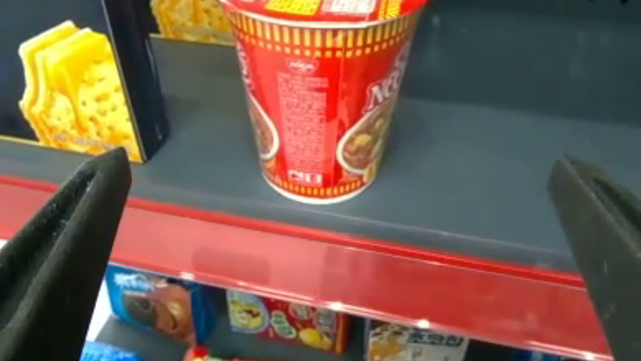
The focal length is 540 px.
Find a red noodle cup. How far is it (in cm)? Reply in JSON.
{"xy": [327, 70], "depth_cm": 22.2}
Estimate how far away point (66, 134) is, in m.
0.303
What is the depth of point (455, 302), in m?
0.266
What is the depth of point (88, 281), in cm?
10.3
